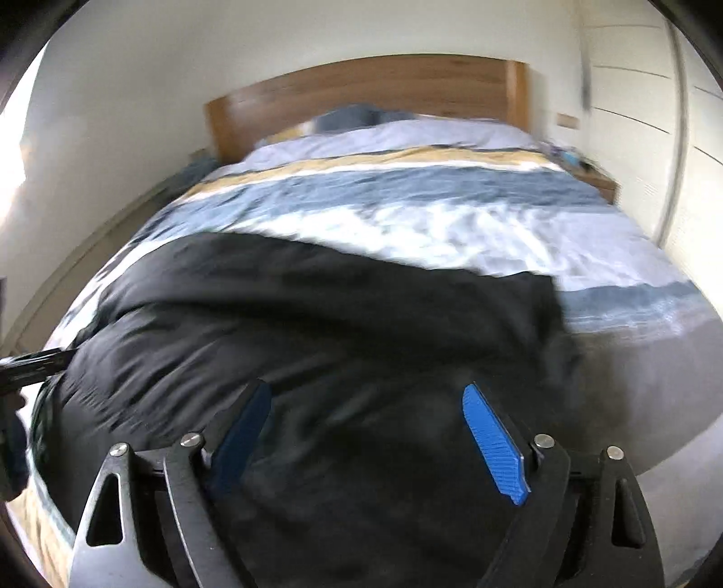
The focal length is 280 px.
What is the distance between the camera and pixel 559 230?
1.506 ft

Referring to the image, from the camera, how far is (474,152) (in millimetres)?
952

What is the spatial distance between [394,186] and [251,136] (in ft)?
4.002

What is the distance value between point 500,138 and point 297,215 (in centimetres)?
102.5

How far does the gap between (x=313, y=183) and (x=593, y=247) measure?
78.5 cm

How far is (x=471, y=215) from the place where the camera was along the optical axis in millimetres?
526

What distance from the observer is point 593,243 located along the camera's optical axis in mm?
415

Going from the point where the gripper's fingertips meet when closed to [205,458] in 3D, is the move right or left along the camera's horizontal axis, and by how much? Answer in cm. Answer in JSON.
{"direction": "left", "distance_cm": 4.8}

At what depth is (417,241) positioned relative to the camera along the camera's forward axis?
18.28 inches

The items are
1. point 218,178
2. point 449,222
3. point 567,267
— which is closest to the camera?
point 567,267

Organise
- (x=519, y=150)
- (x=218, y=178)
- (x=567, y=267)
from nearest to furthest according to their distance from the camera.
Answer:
(x=567, y=267), (x=519, y=150), (x=218, y=178)

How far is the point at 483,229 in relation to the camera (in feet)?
1.573

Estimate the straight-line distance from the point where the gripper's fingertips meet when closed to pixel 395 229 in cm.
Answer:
42.4

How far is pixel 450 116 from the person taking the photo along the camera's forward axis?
122.9 cm

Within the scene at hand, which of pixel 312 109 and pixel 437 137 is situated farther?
pixel 312 109

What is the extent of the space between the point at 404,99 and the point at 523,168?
0.838 metres

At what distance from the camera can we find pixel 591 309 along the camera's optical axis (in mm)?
296

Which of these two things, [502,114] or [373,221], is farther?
[502,114]

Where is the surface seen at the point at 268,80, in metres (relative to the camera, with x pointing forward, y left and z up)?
(1.119, 0.573, 1.291)

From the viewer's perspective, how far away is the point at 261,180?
95.8cm

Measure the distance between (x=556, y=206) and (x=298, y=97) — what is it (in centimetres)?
142.6

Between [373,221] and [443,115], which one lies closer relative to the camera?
[373,221]

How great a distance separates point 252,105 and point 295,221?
4.188 feet

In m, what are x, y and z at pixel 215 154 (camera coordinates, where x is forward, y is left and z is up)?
(1.387, 0.989, 0.970)

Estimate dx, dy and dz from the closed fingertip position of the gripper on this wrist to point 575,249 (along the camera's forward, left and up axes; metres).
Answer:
(0.274, -0.394, 0.139)

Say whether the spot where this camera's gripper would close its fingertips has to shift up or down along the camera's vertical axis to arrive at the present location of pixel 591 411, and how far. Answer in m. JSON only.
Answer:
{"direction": "down", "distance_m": 0.060}

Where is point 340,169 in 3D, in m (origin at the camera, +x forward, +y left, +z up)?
(0.890, 0.095, 0.477)
